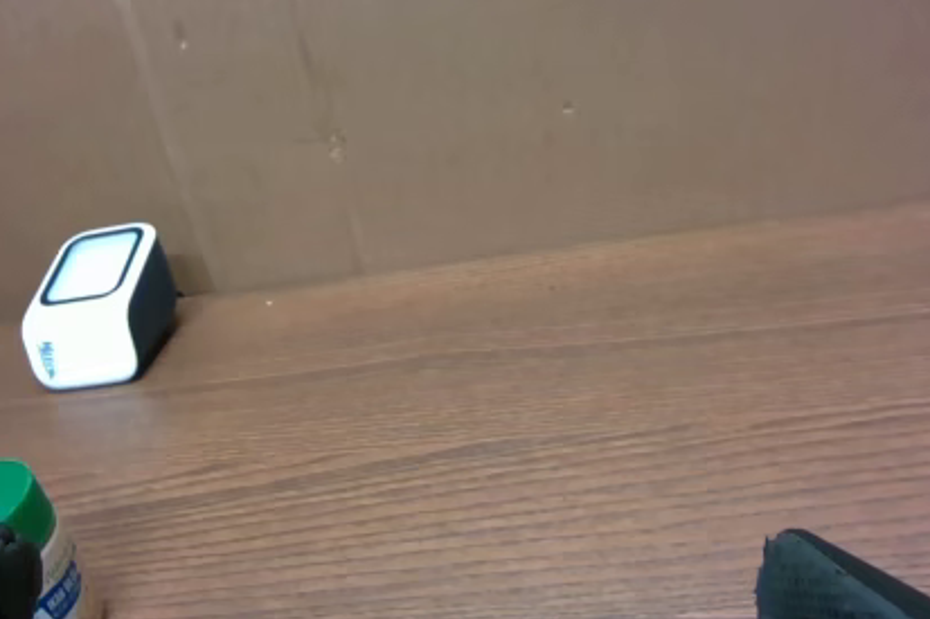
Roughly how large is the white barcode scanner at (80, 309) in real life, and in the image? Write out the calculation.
Physical size: about 11.8 cm
Edge pixels: (24, 319), (177, 294)
Size in the image = sqrt((177 - 24)^2 + (319 - 294)^2) = 155 px
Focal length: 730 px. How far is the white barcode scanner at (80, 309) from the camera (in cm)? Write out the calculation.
Distance = focal length * physical size / size in the image = 730 * 11.8 / 155 = 55.6 cm
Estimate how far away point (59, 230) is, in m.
0.687
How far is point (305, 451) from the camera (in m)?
0.432
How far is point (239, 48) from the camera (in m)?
0.584
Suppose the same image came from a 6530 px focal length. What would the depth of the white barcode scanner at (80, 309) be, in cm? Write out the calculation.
Distance = focal length * physical size / size in the image = 6530 * 11.8 / 155 = 497.1 cm
